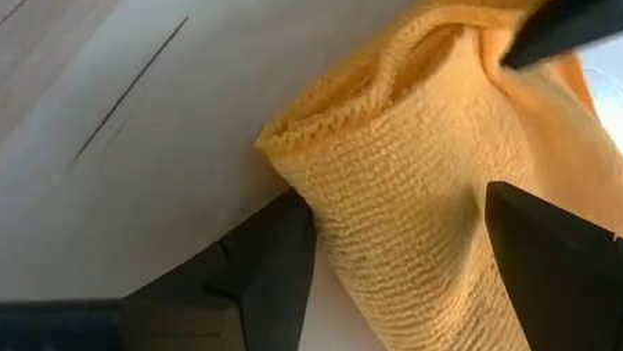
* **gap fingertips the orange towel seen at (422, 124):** 0.8 inches.
